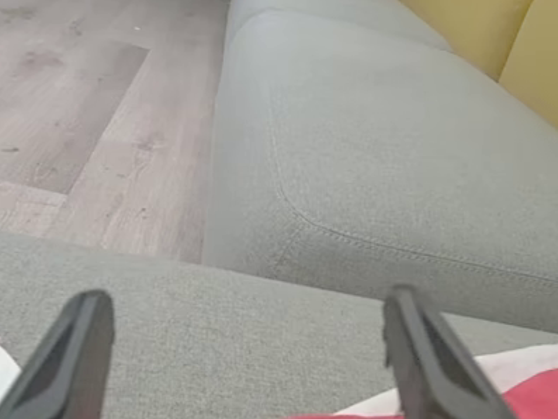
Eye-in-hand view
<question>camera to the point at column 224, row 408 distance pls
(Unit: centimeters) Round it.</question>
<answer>about 30 cm</answer>
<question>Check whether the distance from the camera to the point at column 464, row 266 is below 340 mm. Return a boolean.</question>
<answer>false</answer>
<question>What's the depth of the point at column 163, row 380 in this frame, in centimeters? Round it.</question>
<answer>about 31 cm</answer>
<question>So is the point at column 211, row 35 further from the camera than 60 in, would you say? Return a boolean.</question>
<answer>true</answer>
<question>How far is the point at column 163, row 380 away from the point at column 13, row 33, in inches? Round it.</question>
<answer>about 81 in</answer>
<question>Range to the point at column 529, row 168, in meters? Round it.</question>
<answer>about 0.86 m</answer>
